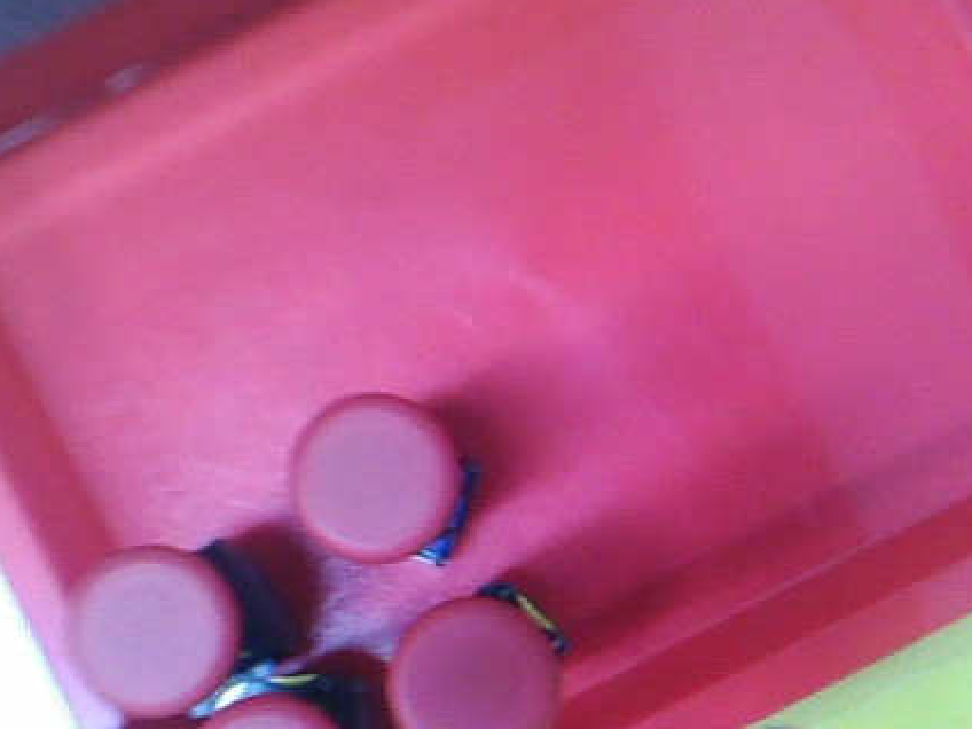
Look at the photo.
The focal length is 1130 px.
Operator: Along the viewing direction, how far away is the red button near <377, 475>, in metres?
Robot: The depth is 0.243 metres.
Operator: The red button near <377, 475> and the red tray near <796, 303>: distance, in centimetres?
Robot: 14.4 centimetres or so.
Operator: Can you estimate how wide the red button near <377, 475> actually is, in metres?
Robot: Something like 0.036 metres.
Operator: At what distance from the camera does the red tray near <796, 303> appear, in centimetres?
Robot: Roughly 31.8 centimetres from the viewpoint.
